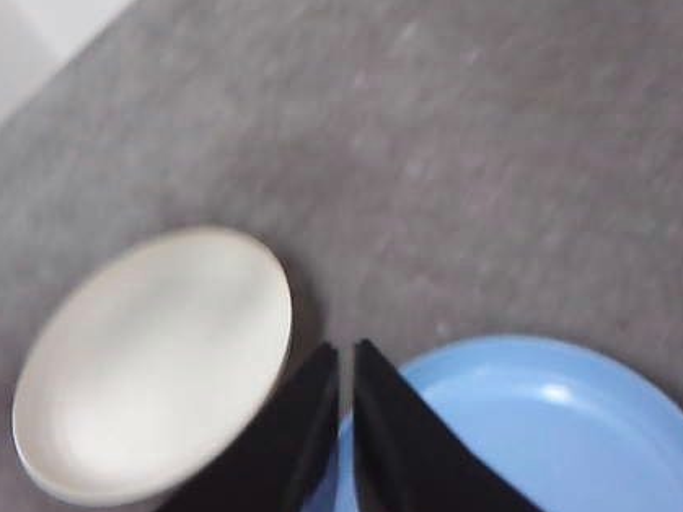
Measure the gap from the fingertips to the white plate @ (155,361). In millimeters, please. Just the number.
418

What planar move lines the claw up with the blue plate @ (556,470), no forward motion (millimeters)? Just the number. Count right and up as positive.
(106, -190)

Tell me how much farther the gripper must advance to line up with the blue plate @ (556,470). In millimeters, please. Just the number.
187

